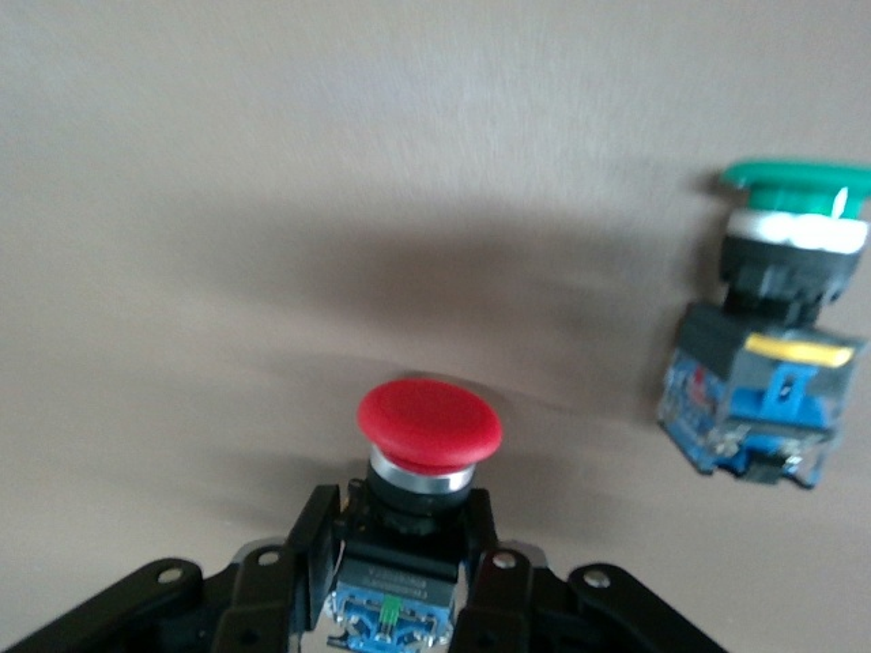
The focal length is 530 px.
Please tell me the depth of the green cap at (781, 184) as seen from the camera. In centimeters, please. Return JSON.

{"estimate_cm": 12.2}

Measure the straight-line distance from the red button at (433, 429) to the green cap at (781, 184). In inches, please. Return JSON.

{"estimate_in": 4.0}

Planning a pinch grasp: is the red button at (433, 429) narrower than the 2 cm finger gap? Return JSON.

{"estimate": false}

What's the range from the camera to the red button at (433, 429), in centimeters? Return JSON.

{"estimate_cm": 13.5}

